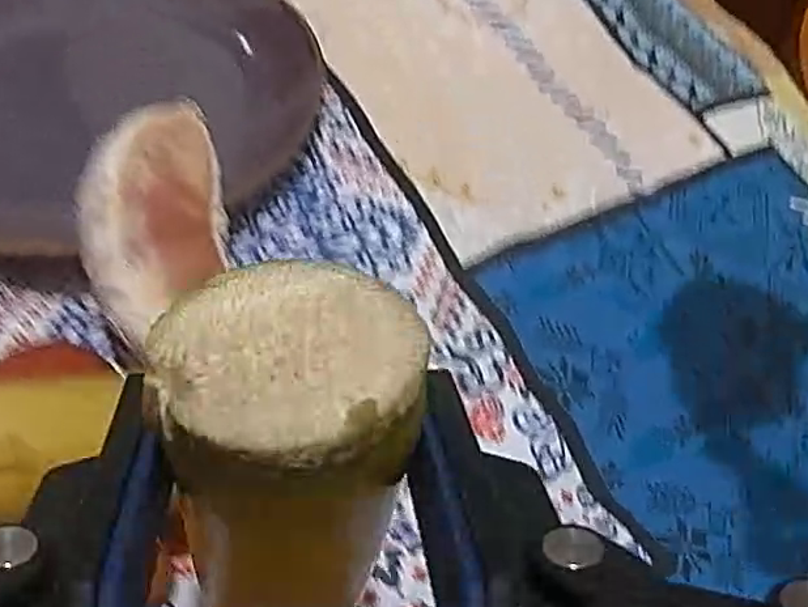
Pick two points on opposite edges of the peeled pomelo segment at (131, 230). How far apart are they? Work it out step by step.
Real span ~ 4.8 cm
Endpoints: (77, 240), (224, 214)
Span in pixels = sqrt((224 - 77)**2 + (240 - 214)**2) = 149 px
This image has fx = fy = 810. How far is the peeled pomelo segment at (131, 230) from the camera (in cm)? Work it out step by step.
Depth = focal length * real span / span in pixels = 810 * 4.8 / 149 = 26.1 cm
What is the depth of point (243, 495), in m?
0.097
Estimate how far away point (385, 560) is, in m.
0.217
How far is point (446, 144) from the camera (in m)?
0.335
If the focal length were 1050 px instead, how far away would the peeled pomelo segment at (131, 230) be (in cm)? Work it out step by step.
Depth = focal length * real span / span in pixels = 1050 * 4.8 / 149 = 33.8 cm
